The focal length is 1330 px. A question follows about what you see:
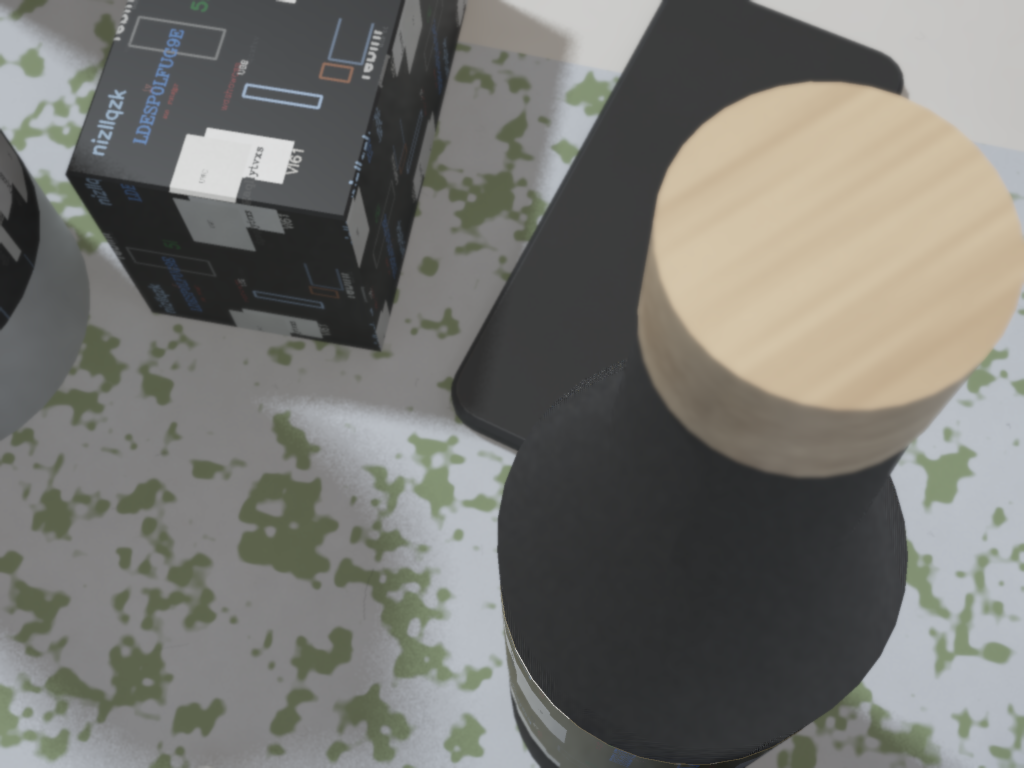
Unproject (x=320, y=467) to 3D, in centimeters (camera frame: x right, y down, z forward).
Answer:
(-5.0, 2.2, 34.5)

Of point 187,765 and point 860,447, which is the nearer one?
point 860,447

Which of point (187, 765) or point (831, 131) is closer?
point (831, 131)

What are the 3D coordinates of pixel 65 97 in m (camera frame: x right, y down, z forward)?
(-0.130, -0.083, 0.387)

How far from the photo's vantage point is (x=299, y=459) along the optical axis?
1.133 ft

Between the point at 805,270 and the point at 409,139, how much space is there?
0.25m

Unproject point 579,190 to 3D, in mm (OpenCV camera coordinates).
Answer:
(19, -53, 364)

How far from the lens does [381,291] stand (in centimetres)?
34.1

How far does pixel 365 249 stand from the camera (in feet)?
1.02

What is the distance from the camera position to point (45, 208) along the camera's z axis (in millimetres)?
336

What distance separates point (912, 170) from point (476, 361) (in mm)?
240

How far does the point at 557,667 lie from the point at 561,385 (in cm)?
16.3

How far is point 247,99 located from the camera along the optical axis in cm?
29.9

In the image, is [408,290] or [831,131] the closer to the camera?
[831,131]

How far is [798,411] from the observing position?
4.12 inches

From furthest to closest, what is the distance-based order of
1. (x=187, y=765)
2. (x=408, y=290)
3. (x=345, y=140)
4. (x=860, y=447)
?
(x=408, y=290) → (x=187, y=765) → (x=345, y=140) → (x=860, y=447)

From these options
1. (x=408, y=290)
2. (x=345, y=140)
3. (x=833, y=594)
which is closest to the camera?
(x=833, y=594)

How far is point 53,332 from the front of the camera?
13.37 inches

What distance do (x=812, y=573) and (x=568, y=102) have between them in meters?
0.25

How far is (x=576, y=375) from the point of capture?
0.34 m

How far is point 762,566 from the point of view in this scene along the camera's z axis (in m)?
0.15

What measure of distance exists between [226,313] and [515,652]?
168 mm

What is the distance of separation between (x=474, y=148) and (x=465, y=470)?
96mm
